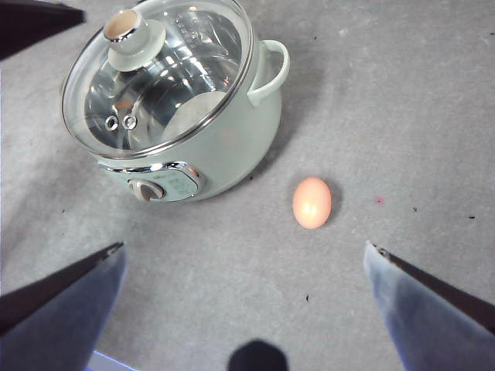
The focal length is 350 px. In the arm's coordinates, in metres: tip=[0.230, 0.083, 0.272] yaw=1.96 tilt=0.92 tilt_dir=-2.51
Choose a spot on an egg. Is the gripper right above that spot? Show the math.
Egg: at (312, 202)
Where the gripper would land: (327, 333)
Gap right in the picture ~ 0.001 m
Gap up in the picture ~ 0.125 m
Picture right, in the arm's axes = (cos(yaw), sin(yaw)) = (cos(1.96), sin(1.96)) = (-0.379, 0.925)
Picture up, in the arm's axes = (-sin(yaw), cos(yaw)) = (-0.925, -0.379)
Move = gap right * picture right + gap up * picture up = 0.001 * (-0.379, 0.925) + 0.125 * (-0.925, -0.379) = (-0.116, -0.046) m
Target = tip + move = (0.230, 0.083) + (-0.116, -0.046) = (0.114, 0.037) m
Length of the move = sqrt((-0.116)**2 + (-0.046)**2) = 0.125 m
Lined up (within 0.02 m)? 0.125 >= 0.02, so no
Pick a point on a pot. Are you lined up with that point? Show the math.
Pot: at (186, 116)
Where the gripper would land: (327, 333)
Gap right in the picture ~ -0.168 m
Gap up in the picture ~ 0.285 m
Picture right, in the arm's axes = (cos(yaw), sin(yaw)) = (cos(1.96), sin(1.96)) = (-0.379, 0.925)
Picture up, in the arm's axes = (-sin(yaw), cos(yaw)) = (-0.925, -0.379)
Move = gap right * picture right + gap up * picture up = -0.168 * (-0.379, 0.925) + 0.285 * (-0.925, -0.379) = (-0.200, -0.263) m
Target = tip + move = (0.230, 0.083) + (-0.200, -0.263) = (0.030, -0.180) m
Length of the move = sqrt((-0.200)**2 + (-0.263)**2) = 0.330 m
Lined up (within 0.02 m)? 0.330 >= 0.02, so no
